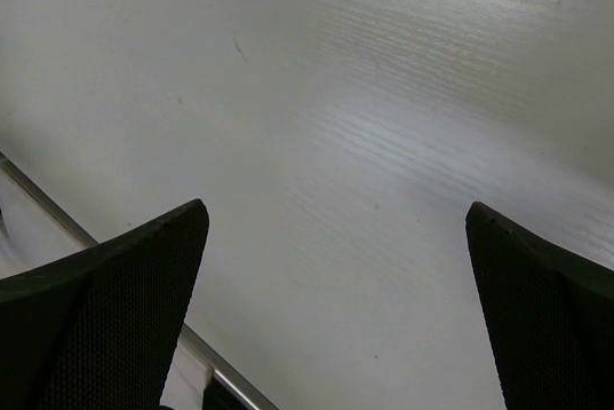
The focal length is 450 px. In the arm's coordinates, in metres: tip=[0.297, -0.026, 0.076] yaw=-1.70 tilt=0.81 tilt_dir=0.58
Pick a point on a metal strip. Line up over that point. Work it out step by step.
Metal strip: at (226, 375)
Where the gripper would land: (426, 160)
Offset right in the image ≈ -0.166 m
Offset up in the image ≈ -0.211 m
Image right, in the arm's axes = (cos(yaw), sin(yaw)) = (cos(-1.70), sin(-1.70)) = (-0.129, -0.992)
Image up, in the arm's axes = (-sin(yaw), cos(yaw)) = (0.992, -0.129)
Move = offset right · image right + offset up · image up = -0.166 · (-0.129, -0.992) + (-0.211) · (0.992, -0.129) = (-0.188, 0.192) m
New position = tip + move = (0.297, -0.026) + (-0.188, 0.192) = (0.109, 0.166) m
Distance to move = √((-0.188)² + 0.192²) = 0.269 m
Lined up before the move (within 0.02 m)? 0.269 ≥ 0.02, so no
